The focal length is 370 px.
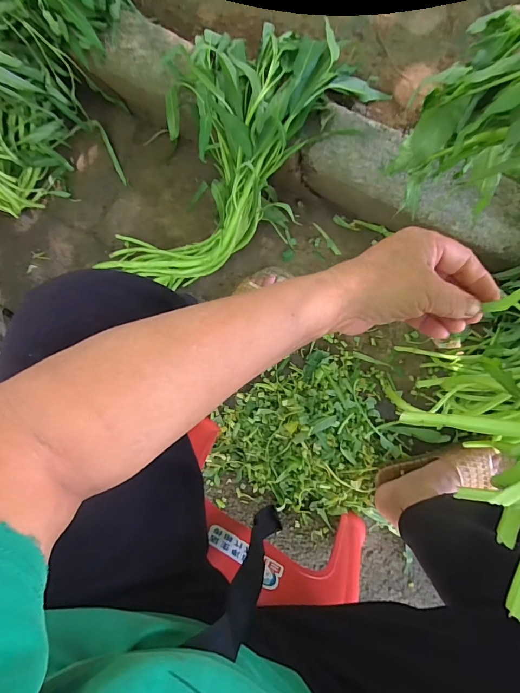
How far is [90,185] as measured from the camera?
79.8 centimetres

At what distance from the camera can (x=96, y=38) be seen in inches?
23.64

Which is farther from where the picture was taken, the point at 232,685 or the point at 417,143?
the point at 417,143

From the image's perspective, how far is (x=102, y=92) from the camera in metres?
0.718

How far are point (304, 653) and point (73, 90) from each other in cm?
91.4

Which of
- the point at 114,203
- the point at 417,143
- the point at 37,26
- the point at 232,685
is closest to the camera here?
the point at 232,685

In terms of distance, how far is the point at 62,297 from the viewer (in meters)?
0.255

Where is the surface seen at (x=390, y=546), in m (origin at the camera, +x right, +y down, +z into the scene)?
(0.237, 0.364, 0.681)

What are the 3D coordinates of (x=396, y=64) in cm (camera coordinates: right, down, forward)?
(22.4, -46.2, 61.4)

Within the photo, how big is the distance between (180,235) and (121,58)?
293 mm

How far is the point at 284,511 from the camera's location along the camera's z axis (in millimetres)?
703

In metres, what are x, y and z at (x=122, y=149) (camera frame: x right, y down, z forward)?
(-0.286, -0.409, 0.776)

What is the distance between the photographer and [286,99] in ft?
1.769

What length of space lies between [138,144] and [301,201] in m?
0.363

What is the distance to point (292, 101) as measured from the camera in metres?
0.536

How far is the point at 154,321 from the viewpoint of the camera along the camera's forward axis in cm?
19.5

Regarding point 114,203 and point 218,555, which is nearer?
point 218,555

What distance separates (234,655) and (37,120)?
91.3cm

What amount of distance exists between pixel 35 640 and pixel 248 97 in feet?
2.064

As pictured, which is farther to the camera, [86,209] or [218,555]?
[86,209]

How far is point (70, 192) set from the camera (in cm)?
80.9

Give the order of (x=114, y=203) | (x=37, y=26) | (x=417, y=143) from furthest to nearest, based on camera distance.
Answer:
(x=114, y=203), (x=37, y=26), (x=417, y=143)

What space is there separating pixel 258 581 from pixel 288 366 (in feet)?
1.361
